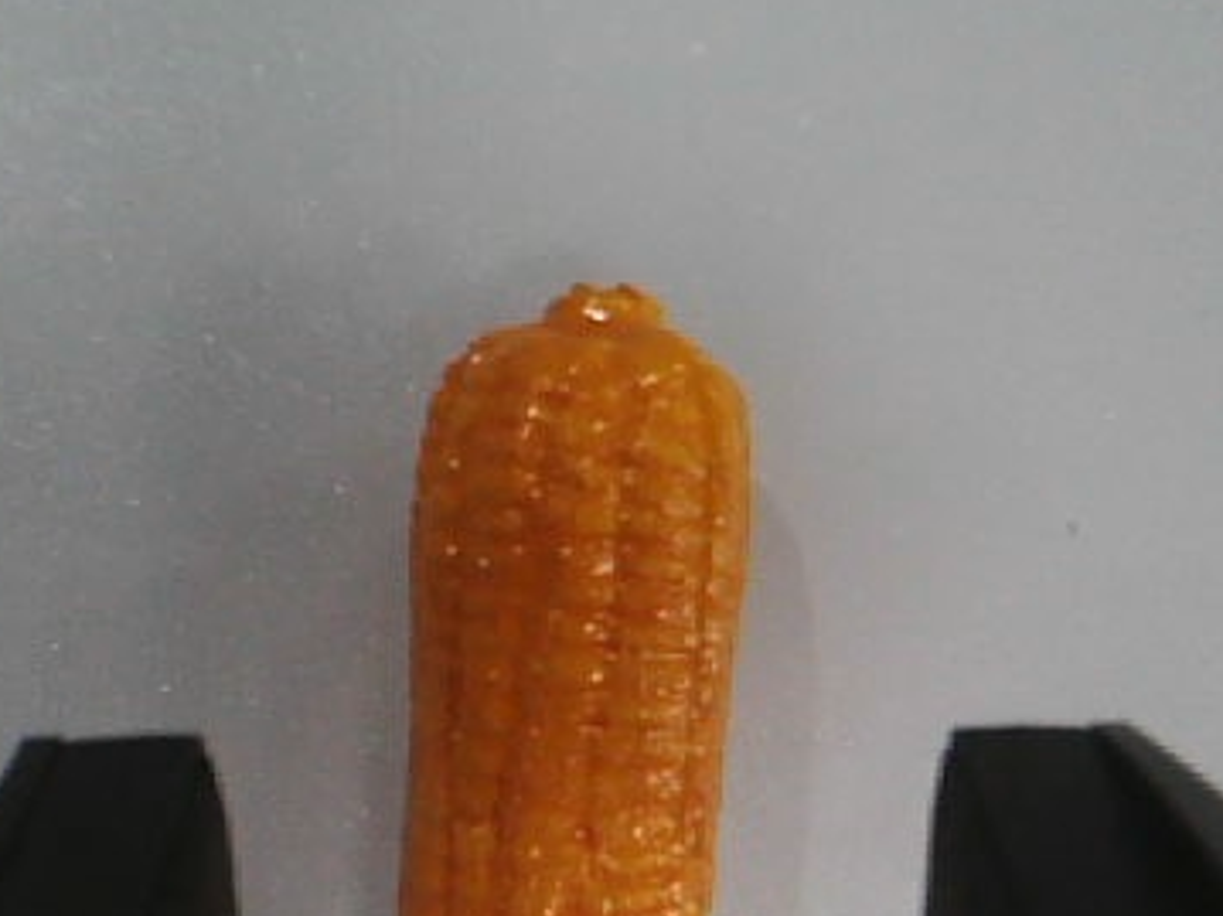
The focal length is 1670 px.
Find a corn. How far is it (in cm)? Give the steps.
Location: (584, 498)
Endpoints: (410, 770), (720, 782)
Size in pixels = sqrt((720 - 410)^2 + (782 - 770)^2) = 310 px
Actual size: about 3.8 cm
Distance from the camera = focal length * actual size / size in pixels = 1670 * 3.8 / 310 = 20.5 cm
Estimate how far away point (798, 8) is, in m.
0.258
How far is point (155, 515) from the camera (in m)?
0.245
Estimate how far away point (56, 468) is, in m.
0.246
